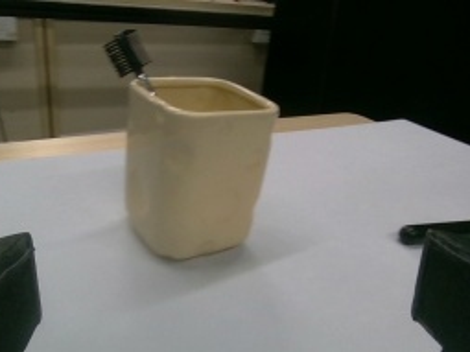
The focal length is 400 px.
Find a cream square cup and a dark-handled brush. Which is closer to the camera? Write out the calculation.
Cream square cup: at (201, 124), depth ≈ 22.5 cm
Dark-handled brush: at (128, 54), depth ≈ 26.1 cm
Comparison: 22.5 < 26.1
Answer: cream square cup
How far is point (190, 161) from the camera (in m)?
0.236
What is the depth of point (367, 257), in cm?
31.9
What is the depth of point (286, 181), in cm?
41.9
